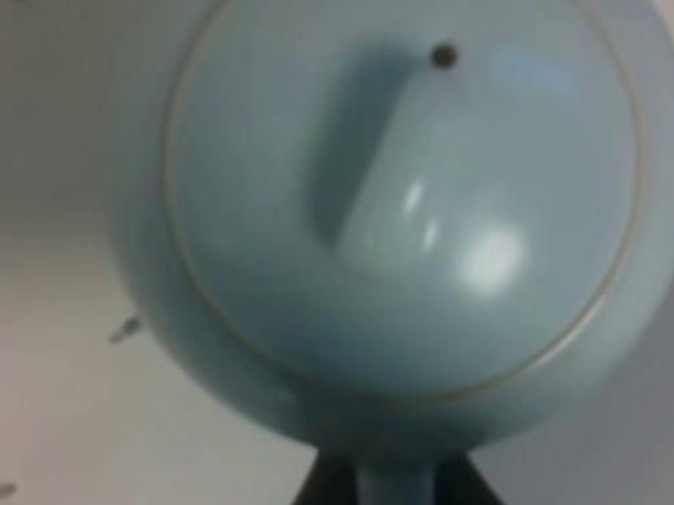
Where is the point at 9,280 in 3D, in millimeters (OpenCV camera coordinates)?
(-82, 7, 203)

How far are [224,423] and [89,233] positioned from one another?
0.115m

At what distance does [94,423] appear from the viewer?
0.846ft

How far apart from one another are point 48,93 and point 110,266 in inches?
2.21

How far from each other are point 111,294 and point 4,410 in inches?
1.92

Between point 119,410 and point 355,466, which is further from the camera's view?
point 119,410

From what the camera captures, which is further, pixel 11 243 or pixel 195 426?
pixel 195 426

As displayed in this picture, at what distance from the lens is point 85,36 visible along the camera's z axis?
17.1 centimetres

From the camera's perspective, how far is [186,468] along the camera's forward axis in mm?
303

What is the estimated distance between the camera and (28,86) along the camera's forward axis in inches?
6.76

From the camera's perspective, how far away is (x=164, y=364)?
10.03 inches

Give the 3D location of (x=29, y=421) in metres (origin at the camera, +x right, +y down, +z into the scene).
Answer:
(-0.092, 0.051, 0.242)

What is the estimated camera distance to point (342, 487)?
0.103 meters

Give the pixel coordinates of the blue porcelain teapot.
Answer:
[407, 197]

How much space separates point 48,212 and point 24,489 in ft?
0.380

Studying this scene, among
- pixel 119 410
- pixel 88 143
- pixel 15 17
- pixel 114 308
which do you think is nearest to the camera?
pixel 15 17

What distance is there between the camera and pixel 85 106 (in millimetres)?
181

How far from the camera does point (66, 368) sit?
0.770 feet
